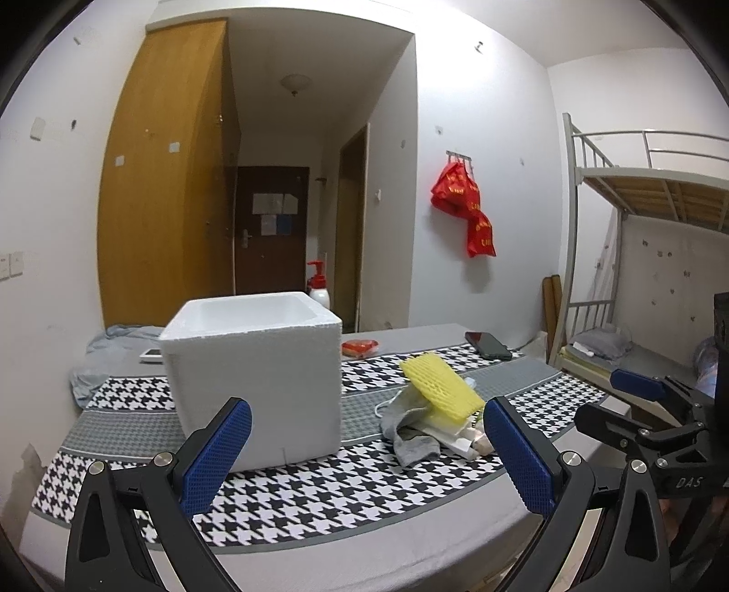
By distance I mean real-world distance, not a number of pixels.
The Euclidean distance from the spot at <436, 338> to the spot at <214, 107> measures 205.6 cm.
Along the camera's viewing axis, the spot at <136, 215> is 104.1 cm out.
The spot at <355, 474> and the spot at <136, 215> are 160.3 cm apart.
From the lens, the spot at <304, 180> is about 361.6 cm away.
